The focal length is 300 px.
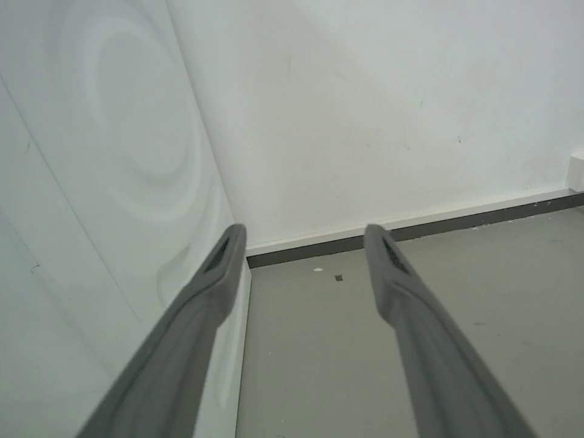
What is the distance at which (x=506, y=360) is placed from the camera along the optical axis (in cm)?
49.1

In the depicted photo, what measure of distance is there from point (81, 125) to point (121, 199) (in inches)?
2.88

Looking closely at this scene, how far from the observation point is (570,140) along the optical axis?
2.307 ft

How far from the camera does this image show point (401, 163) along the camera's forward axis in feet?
2.334

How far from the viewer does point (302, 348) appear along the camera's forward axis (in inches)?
23.19

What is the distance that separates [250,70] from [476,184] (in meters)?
0.613

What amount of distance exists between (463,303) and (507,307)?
0.262 ft

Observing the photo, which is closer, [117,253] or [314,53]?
[117,253]

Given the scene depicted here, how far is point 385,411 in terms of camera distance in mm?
461

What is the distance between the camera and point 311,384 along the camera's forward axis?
52.3 cm

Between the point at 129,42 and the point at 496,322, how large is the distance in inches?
29.29

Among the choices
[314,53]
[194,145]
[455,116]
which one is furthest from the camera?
[455,116]

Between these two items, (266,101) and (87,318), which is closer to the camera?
(87,318)

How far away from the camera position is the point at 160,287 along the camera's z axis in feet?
1.085

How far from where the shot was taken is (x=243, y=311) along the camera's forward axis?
0.650 meters

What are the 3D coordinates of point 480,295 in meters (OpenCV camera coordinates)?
(0.396, 0.161, 0.616)

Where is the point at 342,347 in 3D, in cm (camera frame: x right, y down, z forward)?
(9.7, 24.9, 57.6)

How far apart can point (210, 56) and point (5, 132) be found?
48.6cm

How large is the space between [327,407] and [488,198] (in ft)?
2.135

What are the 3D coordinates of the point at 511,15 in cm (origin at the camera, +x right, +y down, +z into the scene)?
(44.4, -41.3, 57.1)

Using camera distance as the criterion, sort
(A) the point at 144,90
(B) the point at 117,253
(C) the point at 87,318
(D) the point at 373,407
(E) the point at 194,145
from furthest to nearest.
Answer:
(E) the point at 194,145 → (D) the point at 373,407 → (A) the point at 144,90 → (B) the point at 117,253 → (C) the point at 87,318

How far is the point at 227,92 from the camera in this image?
618 mm

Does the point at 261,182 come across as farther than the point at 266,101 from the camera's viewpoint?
Yes
